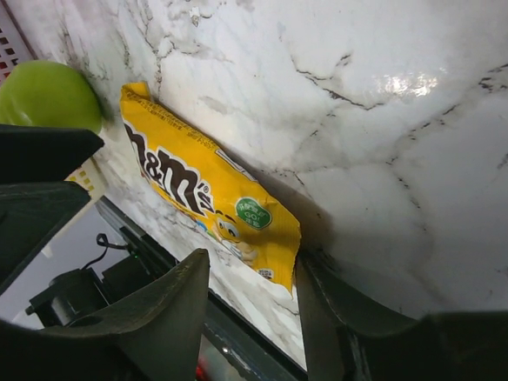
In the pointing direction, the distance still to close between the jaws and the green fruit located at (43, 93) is 14 centimeters.
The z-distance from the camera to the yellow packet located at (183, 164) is 16 centimeters.
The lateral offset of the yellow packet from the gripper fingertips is 3 centimeters to the left.
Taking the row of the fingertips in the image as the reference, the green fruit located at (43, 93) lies above it.
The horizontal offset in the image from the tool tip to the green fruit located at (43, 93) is 15 centimeters to the left.
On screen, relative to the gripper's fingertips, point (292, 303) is lower.
